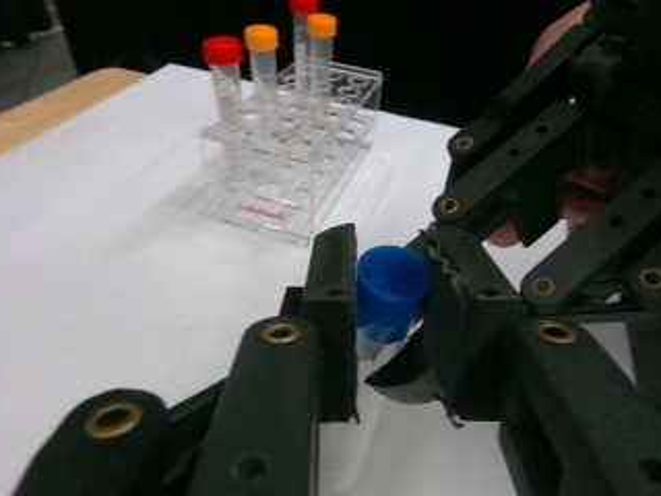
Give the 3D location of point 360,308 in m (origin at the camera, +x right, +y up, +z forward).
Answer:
(0.006, -0.013, 0.095)

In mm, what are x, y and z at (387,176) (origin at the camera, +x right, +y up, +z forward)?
(51, 64, 400)

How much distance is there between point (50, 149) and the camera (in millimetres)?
396

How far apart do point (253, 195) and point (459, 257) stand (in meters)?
0.261

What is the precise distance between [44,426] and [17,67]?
225.1 cm

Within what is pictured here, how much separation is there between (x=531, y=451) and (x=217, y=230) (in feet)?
0.957

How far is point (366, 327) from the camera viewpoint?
98mm

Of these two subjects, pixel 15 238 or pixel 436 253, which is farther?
pixel 15 238

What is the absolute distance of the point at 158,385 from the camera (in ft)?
0.777

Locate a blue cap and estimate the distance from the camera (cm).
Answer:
(391,296), 9.3 cm

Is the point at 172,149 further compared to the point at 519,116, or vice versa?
the point at 172,149

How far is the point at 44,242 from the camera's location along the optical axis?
311mm

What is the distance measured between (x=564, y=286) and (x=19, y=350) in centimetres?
27.1

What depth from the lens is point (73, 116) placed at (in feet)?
1.567

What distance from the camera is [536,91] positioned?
0.439 feet

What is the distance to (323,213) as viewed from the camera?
35.2cm

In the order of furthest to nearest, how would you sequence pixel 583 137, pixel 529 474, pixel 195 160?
pixel 195 160 > pixel 583 137 > pixel 529 474

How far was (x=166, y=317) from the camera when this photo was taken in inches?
10.66
